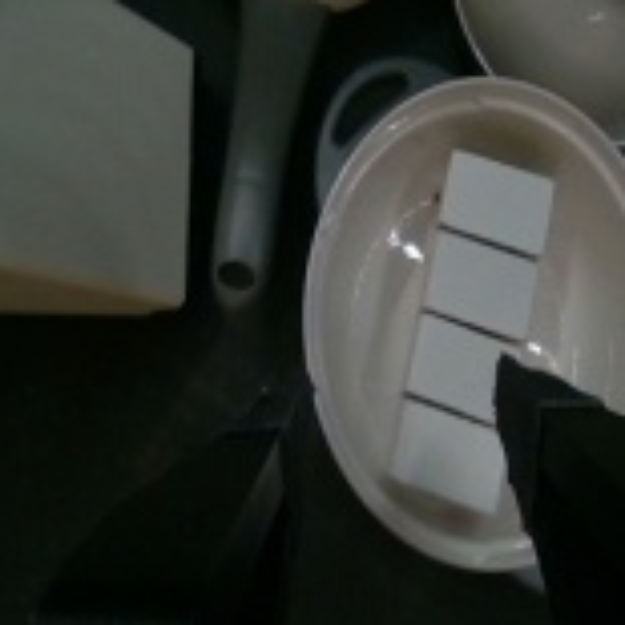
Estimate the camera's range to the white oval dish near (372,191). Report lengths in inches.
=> Close to 8.7 in.
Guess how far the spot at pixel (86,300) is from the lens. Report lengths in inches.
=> The camera is 9.0 in from the spot at pixel (86,300).
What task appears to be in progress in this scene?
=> The gripper appears to be reaching towards an oval dish that contains a row of white blocks, although its exact purpose is unclear.
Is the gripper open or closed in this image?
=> The gripper is open, with its two dark jaws spread apart.
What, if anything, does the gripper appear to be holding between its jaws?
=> Nothing visible
